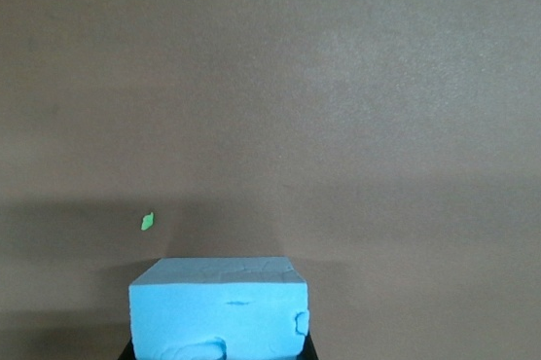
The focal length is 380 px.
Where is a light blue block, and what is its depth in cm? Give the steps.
Pixel: (221, 323)
Edges: (134, 349), (301, 349)
Apparent size = 301 - 134 = 167 px
Actual size: about 5.6 cm
Distance from the camera = focal length * actual size / apparent size = 380 * 5.6 / 167 = 12.7 cm
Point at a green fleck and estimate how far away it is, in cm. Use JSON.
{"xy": [148, 221], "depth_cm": 18.3}
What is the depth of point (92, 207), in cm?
18.2
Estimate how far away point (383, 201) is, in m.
0.182
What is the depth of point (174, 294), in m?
0.122
